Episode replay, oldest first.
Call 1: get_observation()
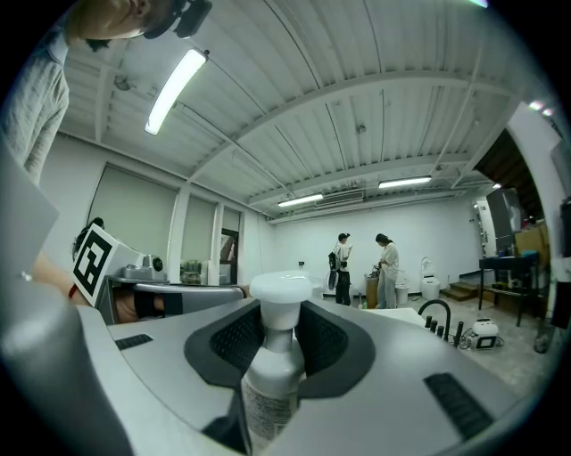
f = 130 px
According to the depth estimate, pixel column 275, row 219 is 4.39 metres from the camera.
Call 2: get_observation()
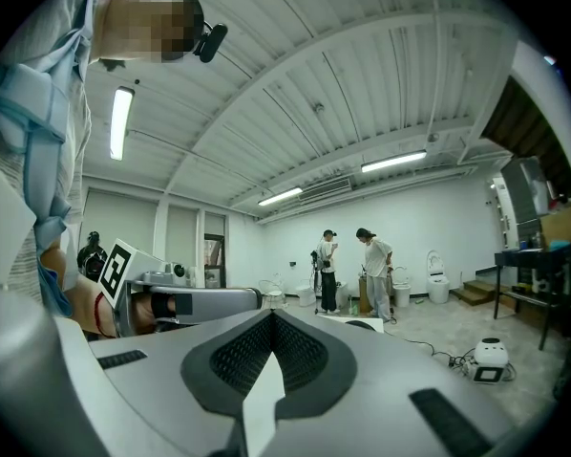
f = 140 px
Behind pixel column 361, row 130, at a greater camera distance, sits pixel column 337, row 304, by 0.75 metres.
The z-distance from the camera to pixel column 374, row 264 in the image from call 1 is 3.09 metres.
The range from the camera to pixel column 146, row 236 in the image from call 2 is 2.18 metres.
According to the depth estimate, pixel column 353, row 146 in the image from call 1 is 1.80 metres from the camera.
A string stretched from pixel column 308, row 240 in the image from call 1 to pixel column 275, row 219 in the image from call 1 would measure 1.26 metres.
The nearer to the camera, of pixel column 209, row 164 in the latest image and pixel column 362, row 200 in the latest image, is pixel column 209, row 164 in the latest image.
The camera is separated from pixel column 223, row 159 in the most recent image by 2.24 metres.
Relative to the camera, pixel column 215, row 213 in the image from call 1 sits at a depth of 3.06 metres.
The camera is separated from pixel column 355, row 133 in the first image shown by 1.55 metres.
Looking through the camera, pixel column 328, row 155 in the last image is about 2.33 metres away.
